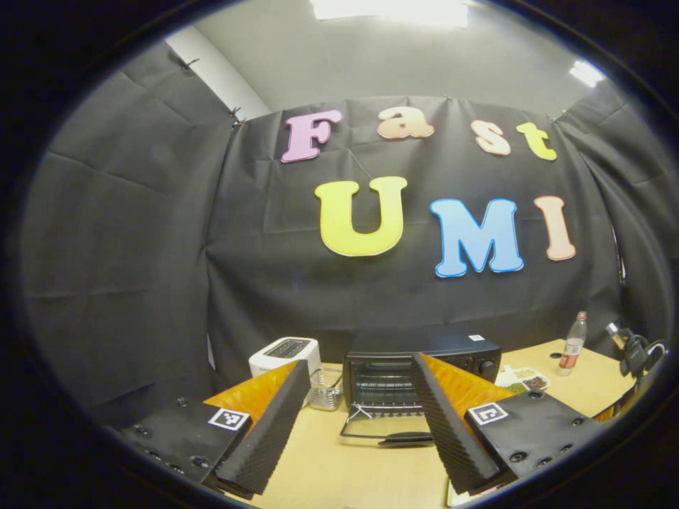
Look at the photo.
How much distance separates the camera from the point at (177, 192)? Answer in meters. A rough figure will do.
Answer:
0.76
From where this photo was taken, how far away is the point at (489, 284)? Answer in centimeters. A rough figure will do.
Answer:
68
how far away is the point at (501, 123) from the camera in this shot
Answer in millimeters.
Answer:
761
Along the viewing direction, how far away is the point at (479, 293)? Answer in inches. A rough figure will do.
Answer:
27
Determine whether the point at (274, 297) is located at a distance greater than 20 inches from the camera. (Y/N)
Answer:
Y
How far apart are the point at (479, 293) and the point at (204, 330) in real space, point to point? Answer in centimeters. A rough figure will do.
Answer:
109
